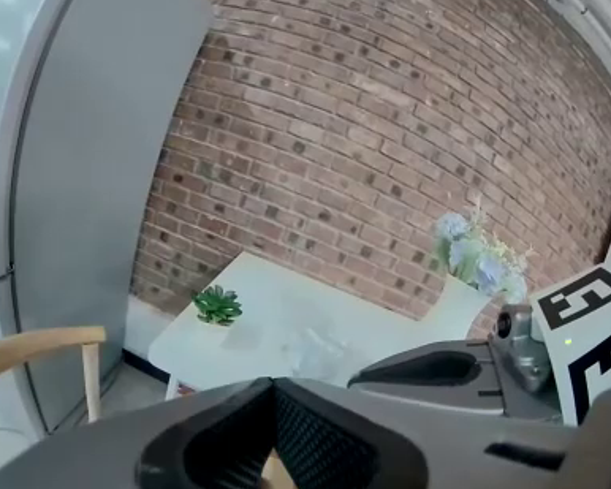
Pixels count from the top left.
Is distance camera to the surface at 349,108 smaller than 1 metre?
yes
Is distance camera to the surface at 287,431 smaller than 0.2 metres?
yes
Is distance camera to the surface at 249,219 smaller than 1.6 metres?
yes
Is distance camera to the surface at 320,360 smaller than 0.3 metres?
no
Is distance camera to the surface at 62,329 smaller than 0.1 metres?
no
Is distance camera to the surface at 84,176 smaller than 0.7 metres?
yes
